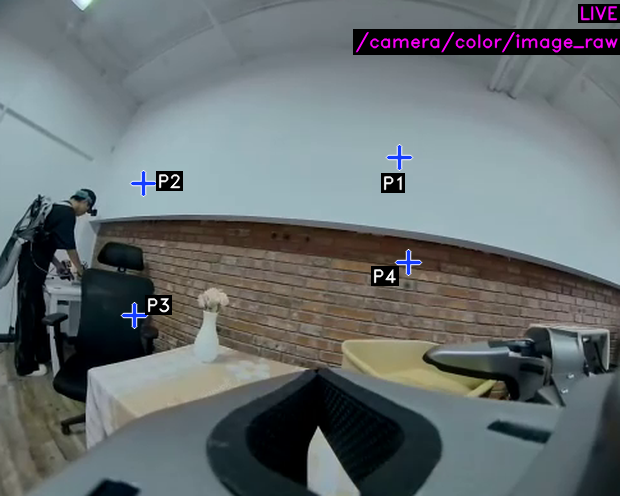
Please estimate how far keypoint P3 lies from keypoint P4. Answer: 174.4 centimeters or so.
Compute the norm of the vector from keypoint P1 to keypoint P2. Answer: Straight line: 184.9 centimeters.
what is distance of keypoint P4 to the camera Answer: That's 90.7 centimeters.
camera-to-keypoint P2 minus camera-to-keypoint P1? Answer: Estimated 41.0 centimeters.
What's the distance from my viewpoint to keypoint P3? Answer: Depth: 100.7 centimeters.
